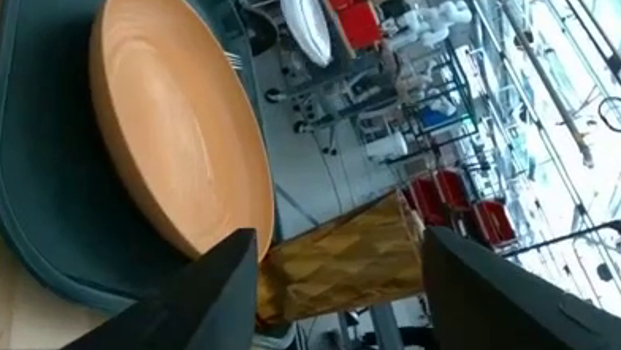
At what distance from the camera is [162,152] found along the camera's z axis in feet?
1.284

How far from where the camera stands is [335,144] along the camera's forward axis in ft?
15.352

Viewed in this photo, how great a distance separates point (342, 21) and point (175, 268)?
2.912 metres

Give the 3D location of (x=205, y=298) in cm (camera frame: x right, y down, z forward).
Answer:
(-1.5, 1.7, 7.2)

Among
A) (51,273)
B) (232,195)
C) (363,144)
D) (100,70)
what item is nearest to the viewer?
(51,273)

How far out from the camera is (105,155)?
0.325m

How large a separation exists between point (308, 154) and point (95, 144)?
3792 millimetres

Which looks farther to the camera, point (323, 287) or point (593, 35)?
point (593, 35)

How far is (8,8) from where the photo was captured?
25.2 cm

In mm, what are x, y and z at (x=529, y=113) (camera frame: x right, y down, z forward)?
(1809, -513, 4311)

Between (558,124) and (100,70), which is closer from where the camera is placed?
(100,70)

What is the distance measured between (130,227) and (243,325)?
0.260 metres

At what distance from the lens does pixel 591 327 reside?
0.066 meters

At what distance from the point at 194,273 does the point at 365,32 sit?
3203 millimetres

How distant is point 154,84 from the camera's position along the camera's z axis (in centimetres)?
41.3

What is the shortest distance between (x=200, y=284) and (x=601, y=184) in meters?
4.515

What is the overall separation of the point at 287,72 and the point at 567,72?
2322 mm

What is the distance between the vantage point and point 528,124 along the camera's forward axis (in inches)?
171.90

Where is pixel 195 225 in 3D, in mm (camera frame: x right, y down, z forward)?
(-89, 39, 396)

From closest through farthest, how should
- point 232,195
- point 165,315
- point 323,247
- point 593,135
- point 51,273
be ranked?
point 165,315
point 51,273
point 323,247
point 232,195
point 593,135

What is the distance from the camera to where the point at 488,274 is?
0.269 ft

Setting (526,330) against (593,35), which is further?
(593,35)

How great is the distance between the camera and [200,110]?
47.3cm
